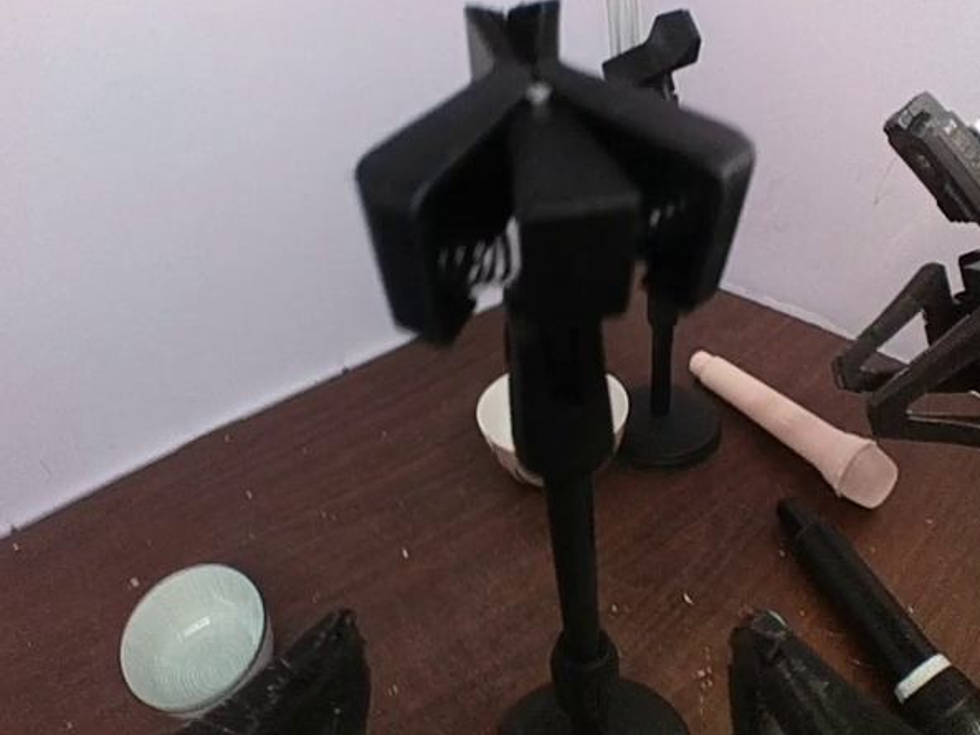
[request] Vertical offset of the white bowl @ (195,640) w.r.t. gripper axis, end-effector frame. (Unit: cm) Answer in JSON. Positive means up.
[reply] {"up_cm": -21.0}
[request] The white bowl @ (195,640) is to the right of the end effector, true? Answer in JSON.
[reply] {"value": false}
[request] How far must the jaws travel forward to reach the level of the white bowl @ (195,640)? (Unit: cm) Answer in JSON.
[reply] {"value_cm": 12.2}
